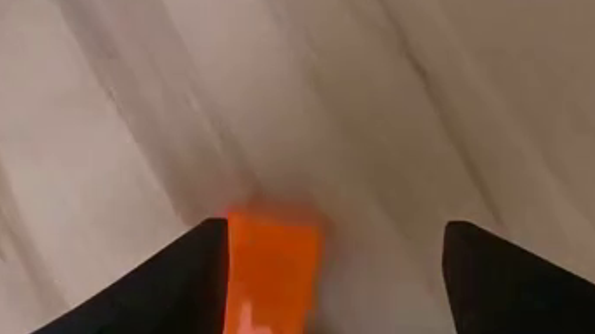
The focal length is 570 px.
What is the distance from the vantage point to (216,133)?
6.10 inches

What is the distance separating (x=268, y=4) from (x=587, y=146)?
0.097 m

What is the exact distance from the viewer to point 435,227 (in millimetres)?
159

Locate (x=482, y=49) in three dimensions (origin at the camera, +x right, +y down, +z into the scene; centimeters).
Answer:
(5.1, -3.2, 15.5)

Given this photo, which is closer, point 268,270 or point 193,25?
point 268,270

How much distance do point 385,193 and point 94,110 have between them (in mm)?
84

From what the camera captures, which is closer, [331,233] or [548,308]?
[548,308]

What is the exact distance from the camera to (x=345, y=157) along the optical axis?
15.7 cm

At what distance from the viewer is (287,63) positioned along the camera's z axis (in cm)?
15.4

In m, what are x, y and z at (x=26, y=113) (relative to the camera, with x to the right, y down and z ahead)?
(-0.075, -0.015, 0.153)

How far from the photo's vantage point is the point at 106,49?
0.500 feet

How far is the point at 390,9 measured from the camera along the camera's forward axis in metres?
0.153

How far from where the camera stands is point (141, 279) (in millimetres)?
78

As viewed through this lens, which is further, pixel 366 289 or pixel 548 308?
pixel 366 289

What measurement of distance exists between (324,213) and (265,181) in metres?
0.019

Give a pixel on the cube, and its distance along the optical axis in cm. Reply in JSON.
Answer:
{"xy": [270, 284], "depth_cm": 13.2}

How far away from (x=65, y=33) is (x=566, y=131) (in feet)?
0.463

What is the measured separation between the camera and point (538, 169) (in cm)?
15.8
